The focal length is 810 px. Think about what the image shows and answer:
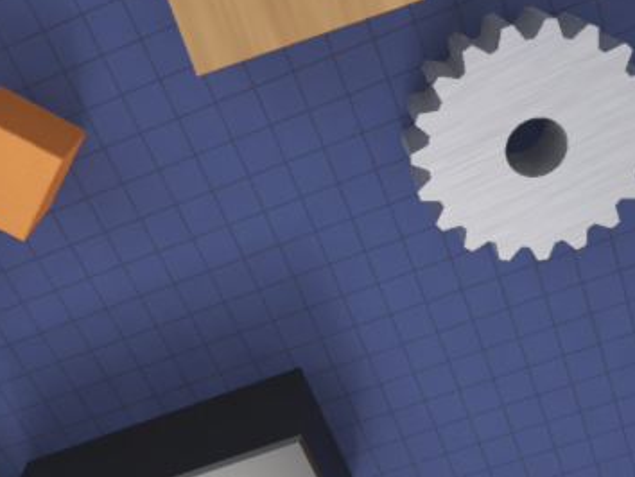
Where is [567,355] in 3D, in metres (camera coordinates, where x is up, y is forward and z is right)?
(-0.030, 0.210, 0.064)

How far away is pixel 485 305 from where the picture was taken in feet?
0.668

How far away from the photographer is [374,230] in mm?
195

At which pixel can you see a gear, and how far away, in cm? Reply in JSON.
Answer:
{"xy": [564, 155], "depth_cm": 17.1}

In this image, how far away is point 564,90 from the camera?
0.542 ft

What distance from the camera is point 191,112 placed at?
0.598 feet

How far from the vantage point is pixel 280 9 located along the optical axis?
0.150m

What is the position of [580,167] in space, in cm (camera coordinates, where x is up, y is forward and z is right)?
(1.5, 17.2, 5.5)

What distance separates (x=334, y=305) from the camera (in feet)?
0.664

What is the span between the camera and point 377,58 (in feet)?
0.586

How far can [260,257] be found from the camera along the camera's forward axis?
0.645 feet
